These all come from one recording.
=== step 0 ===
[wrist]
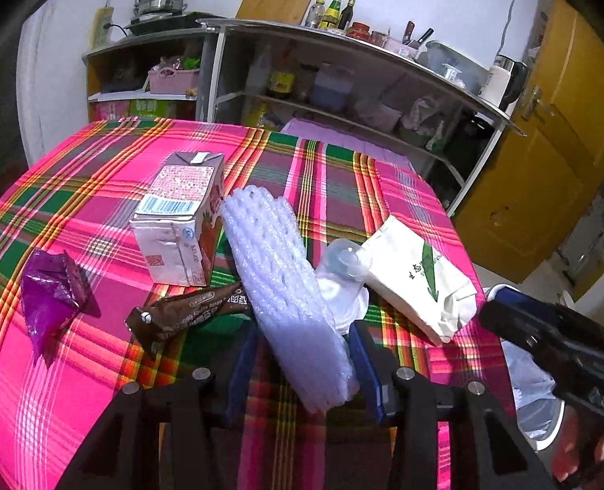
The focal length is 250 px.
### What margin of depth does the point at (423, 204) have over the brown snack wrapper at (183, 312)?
17.6 cm

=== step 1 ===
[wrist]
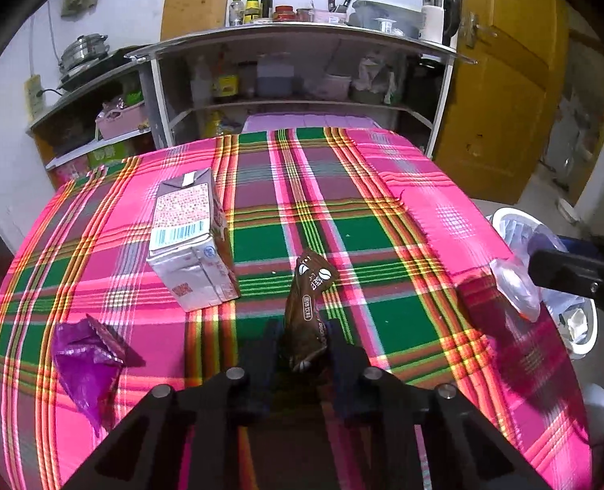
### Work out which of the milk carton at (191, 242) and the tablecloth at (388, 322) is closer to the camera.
the milk carton

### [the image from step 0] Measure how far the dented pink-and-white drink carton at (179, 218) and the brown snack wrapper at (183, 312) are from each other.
4.5 cm

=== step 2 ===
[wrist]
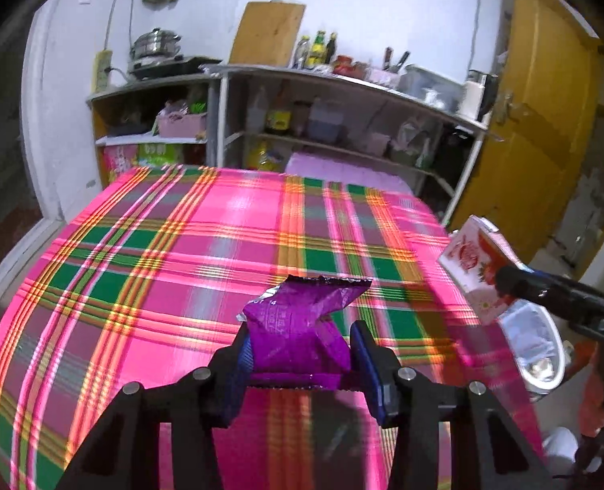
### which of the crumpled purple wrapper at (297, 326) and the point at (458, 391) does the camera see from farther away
the crumpled purple wrapper at (297, 326)

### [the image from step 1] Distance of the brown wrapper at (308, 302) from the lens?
12.3 cm

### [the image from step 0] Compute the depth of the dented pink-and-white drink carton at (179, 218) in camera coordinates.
10.1 cm

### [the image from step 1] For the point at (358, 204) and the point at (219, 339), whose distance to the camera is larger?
the point at (358, 204)

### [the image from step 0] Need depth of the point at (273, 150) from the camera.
28.0 cm

